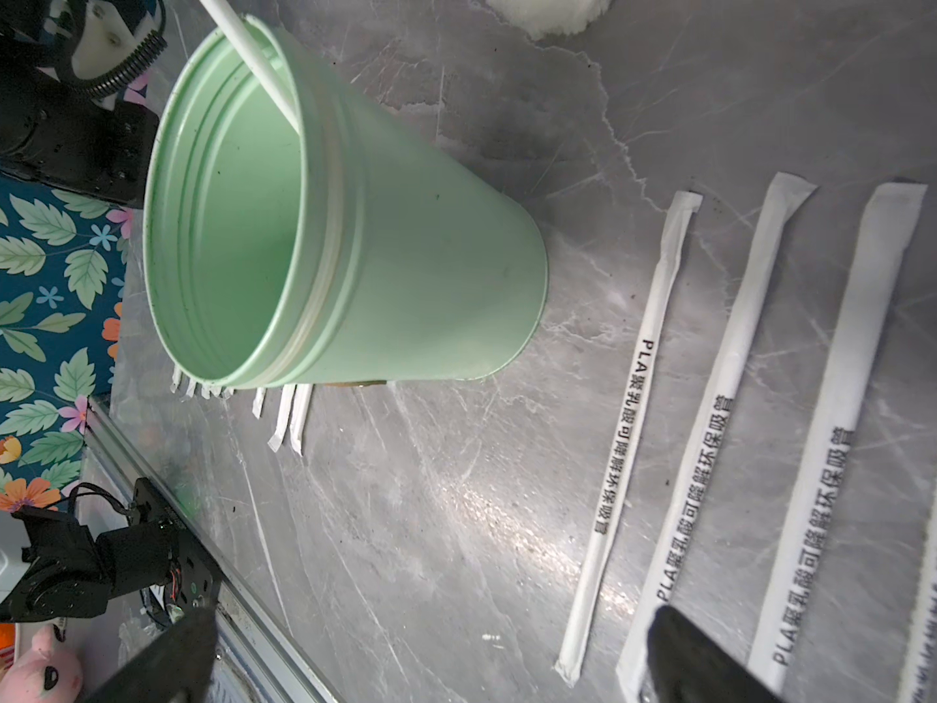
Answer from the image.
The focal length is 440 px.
lateral correction for the cup seen at x=382, y=272: left
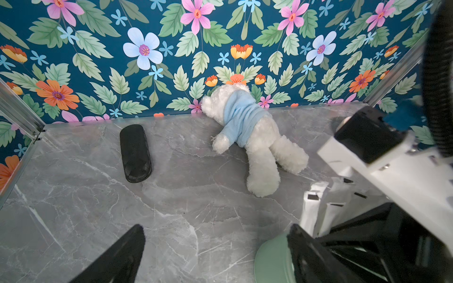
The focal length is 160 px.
lateral correction for the plush bear seen at x=244, y=127: right
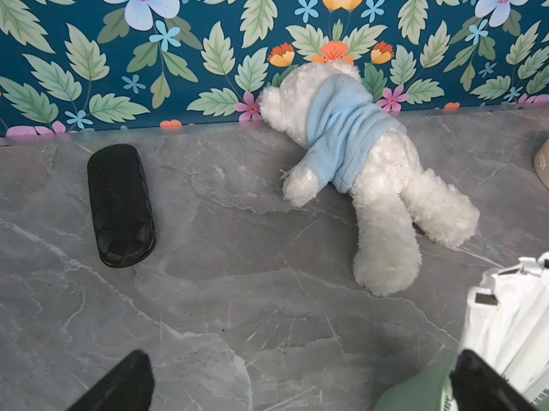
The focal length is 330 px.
lateral correction for the black case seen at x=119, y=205: left
